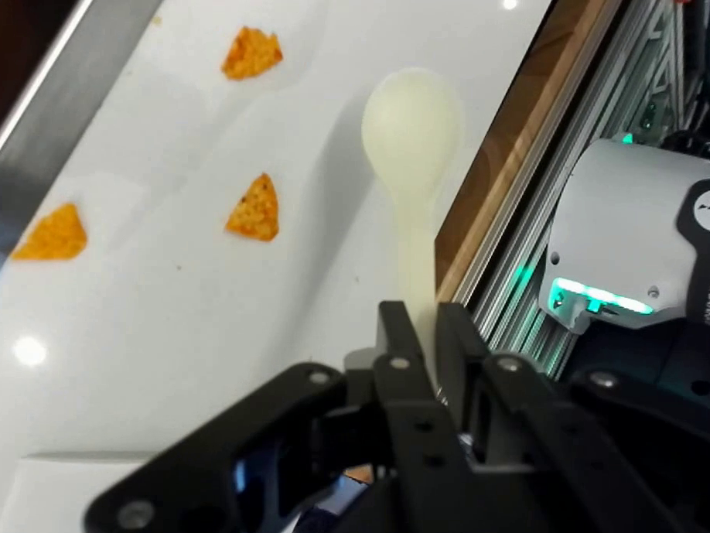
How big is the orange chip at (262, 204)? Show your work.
Real span ~ 2.3 cm
Edges: (247, 237), (273, 184)
Apparent span = sqrt((273 - 247)**2 + (237 - 184)**2) = 59 px
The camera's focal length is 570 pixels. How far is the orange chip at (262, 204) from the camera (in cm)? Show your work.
Depth = focal length * real span / apparent span = 570 * 2.3 / 59 = 22.2 cm
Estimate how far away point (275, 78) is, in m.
0.207
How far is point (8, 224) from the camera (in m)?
0.152
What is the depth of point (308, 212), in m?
0.239
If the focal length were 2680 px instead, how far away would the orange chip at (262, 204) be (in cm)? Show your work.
Depth = focal length * real span / apparent span = 2680 * 2.3 / 59 = 104.5 cm
